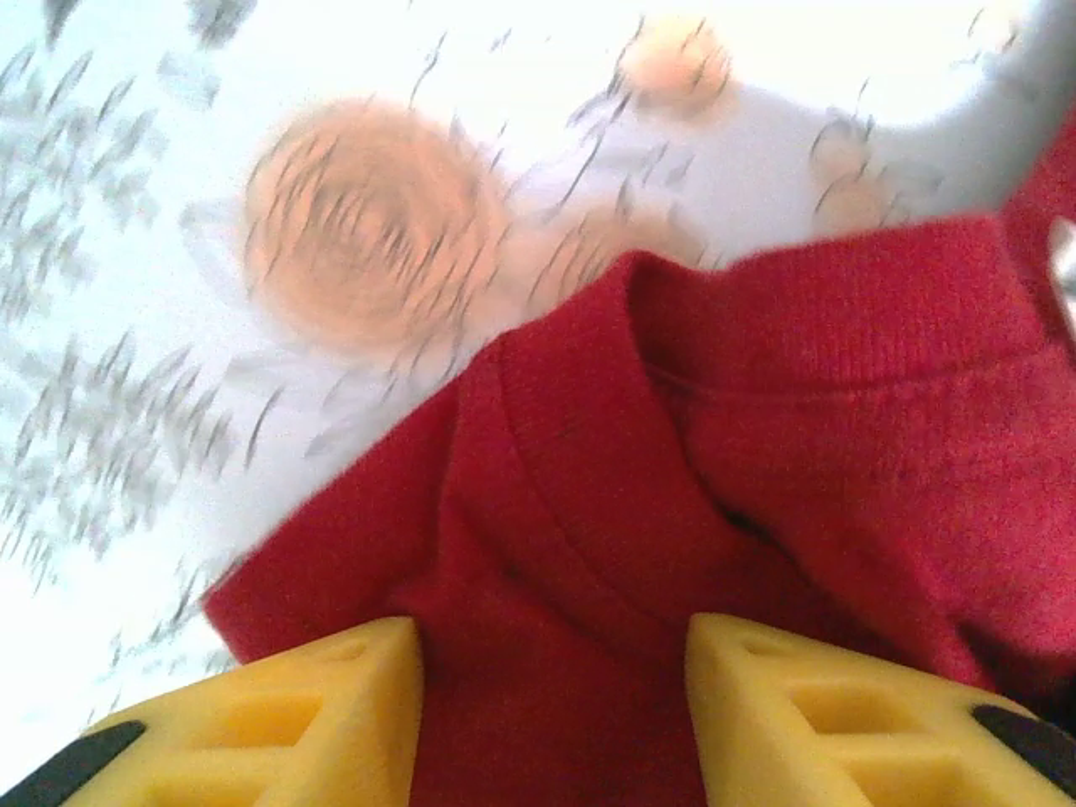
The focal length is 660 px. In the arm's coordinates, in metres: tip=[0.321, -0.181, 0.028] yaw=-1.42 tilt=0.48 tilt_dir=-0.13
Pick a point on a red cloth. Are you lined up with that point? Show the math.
Red cloth: pixel (816, 441)
Where the gripper would land: (556, 644)
Error right in the image ≈ 0.031 m
Error up in the image ≈ 0.029 m
Image right, in the arm's axes = (cos(yaw), sin(yaw)) = (cos(-1.42), sin(-1.42)) = (0.150, -0.989)
Image up, in the arm's axes = (-sin(yaw), cos(yaw)) = (0.989, 0.150)
Move = error right * image right + error up * image up = 0.031 * (0.150, -0.989) + 0.029 * (0.989, 0.150) = (0.033, -0.026) m
New position = tip + move = (0.321, -0.181) + (0.033, -0.026) = (0.354, -0.207) m
Distance to move = sqrt(0.033^2 + (-0.026)^2) = 0.042 m
Lined up (within 0.02 m)? 0.042 >= 0.02, so no
